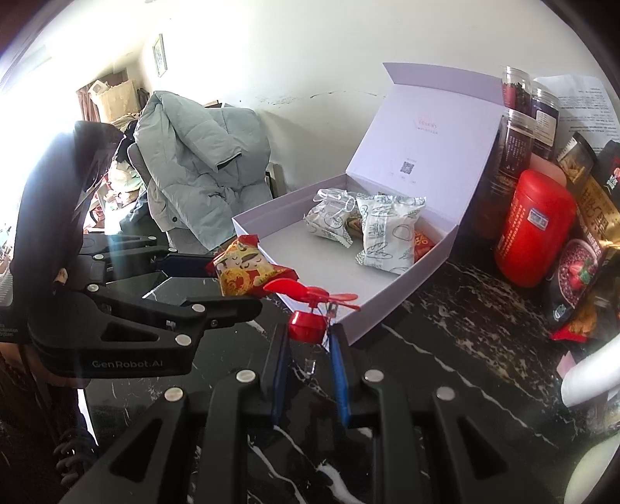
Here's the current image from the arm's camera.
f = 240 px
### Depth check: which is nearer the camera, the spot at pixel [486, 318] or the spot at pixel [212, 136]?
the spot at pixel [486, 318]

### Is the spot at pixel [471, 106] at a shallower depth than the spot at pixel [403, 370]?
no

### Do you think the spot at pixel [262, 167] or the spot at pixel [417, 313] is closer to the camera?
the spot at pixel [417, 313]

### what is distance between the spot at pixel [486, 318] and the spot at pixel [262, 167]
about 86.7 centimeters

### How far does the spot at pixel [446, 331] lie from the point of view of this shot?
about 22.7 centimeters

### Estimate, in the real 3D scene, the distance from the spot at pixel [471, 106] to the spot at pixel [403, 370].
about 39.1 centimeters

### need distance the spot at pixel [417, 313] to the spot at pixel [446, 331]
about 4.1 centimeters

